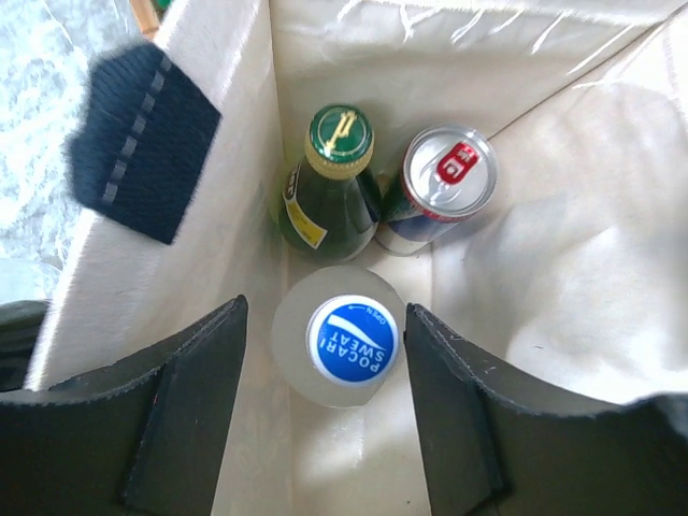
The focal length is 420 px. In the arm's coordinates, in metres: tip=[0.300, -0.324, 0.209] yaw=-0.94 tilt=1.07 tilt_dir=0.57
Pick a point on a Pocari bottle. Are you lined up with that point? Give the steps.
Pocari bottle: at (338, 325)
Going straight down, the gripper lands at: (325, 310)
Error right in the image ≈ 0.002 m
Error up in the image ≈ -0.005 m
Image right, in the arm's axes = (cos(yaw), sin(yaw)) = (cos(-0.94), sin(-0.94)) = (0.590, -0.808)
Image up, in the arm's axes = (-sin(yaw), cos(yaw)) = (0.808, 0.590)
Move = error right × image right + error up × image up = 0.002 × (0.590, -0.808) + (-0.005) × (0.808, 0.590) = (-0.003, -0.005) m
New position = tip + move = (0.300, -0.324) + (-0.003, -0.005) = (0.297, -0.329) m
Length of the move = √((-0.003)² + (-0.005)²) = 0.006 m
Lined up (within 0.02 m)? 0.006 < 0.02, so yes
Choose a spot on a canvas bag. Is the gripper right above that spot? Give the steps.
Canvas bag: at (488, 67)
Going straight down, the gripper lands at: (325, 310)
Error right in the image ≈ 0.066 m
Error up in the image ≈ 0.103 m
Image right, in the arm's axes = (cos(yaw), sin(yaw)) = (cos(-0.94), sin(-0.94)) = (0.590, -0.808)
Image up, in the arm's axes = (-sin(yaw), cos(yaw)) = (0.808, 0.590)
Move = error right × image right + error up × image up = 0.066 × (0.590, -0.808) + 0.103 × (0.808, 0.590) = (0.122, 0.007) m
New position = tip + move = (0.300, -0.324) + (0.122, 0.007) = (0.422, -0.317) m
Length of the move = √(0.122² + 0.007²) = 0.122 m
Lined up (within 0.02 m)? 0.122 ≥ 0.02, so no
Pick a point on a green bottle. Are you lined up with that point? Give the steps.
Green bottle: at (330, 192)
Going straight down, the gripper lands at: (325, 310)
Error right in the image ≈ 0.004 m
Error up in the image ≈ 0.059 m
Image right, in the arm's axes = (cos(yaw), sin(yaw)) = (cos(-0.94), sin(-0.94)) = (0.590, -0.808)
Image up, in the arm's axes = (-sin(yaw), cos(yaw)) = (0.808, 0.590)
Move = error right × image right + error up × image up = 0.004 × (0.590, -0.808) + 0.059 × (0.808, 0.590) = (0.050, 0.032) m
New position = tip + move = (0.300, -0.324) + (0.050, 0.032) = (0.350, -0.292) m
Length of the move = √(0.050² + 0.032²) = 0.059 m
Lined up (within 0.02 m)? 0.059 ≥ 0.02, so no
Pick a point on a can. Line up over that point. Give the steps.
Can: at (445, 182)
Going straight down, the gripper lands at: (325, 310)
Error right in the image ≈ 0.065 m
Error up in the image ≈ 0.072 m
Image right, in the arm's axes = (cos(yaw), sin(yaw)) = (cos(-0.94), sin(-0.94)) = (0.590, -0.808)
Image up, in the arm's axes = (-sin(yaw), cos(yaw)) = (0.808, 0.590)
Move = error right × image right + error up × image up = 0.065 × (0.590, -0.808) + 0.072 × (0.808, 0.590) = (0.097, -0.010) m
New position = tip + move = (0.300, -0.324) + (0.097, -0.010) = (0.397, -0.334) m
Length of the move = √(0.097² + (-0.010)²) = 0.098 m
Lined up before the move (within 0.02 m)? 0.098 ≥ 0.02, so no
